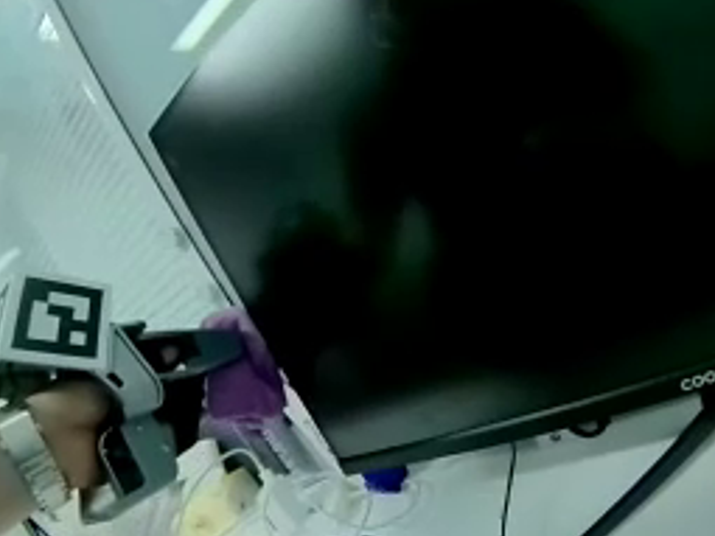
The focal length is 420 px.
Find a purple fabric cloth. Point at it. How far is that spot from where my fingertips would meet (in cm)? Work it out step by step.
Where the fingertips would meet: pixel (333, 523), depth ≈ 10.7 cm
Purple fabric cloth: pixel (242, 388), depth ≈ 34.9 cm
Ahead = object depth - fingertip depth = 34.9 - 10.7 = 24.2 cm
Right of the fingertips ≈ -9.2 cm
Down from the fingertips ≈ 0.1 cm
Straight-line distance = √(ahead² + right² + down²) = √(24.2² + (-9.2)² + 0.1²) = 25.9 cm
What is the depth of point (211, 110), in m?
0.291
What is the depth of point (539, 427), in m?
0.273
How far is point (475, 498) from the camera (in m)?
0.400
